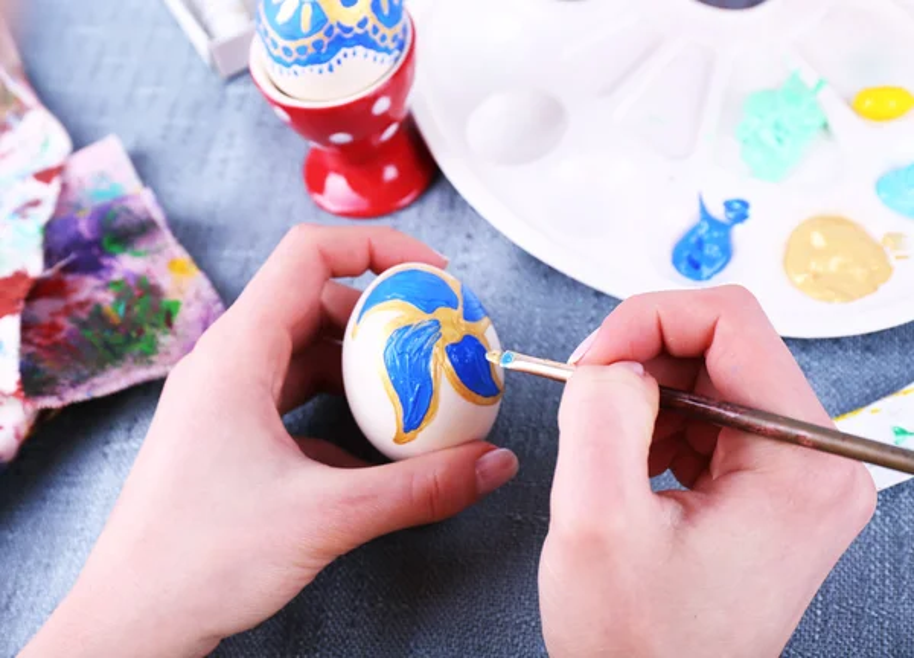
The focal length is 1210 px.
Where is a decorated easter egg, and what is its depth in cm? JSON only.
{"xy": [421, 363], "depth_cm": 35.2}
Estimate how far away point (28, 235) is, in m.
0.44
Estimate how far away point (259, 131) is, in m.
0.49
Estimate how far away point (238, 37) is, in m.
0.49
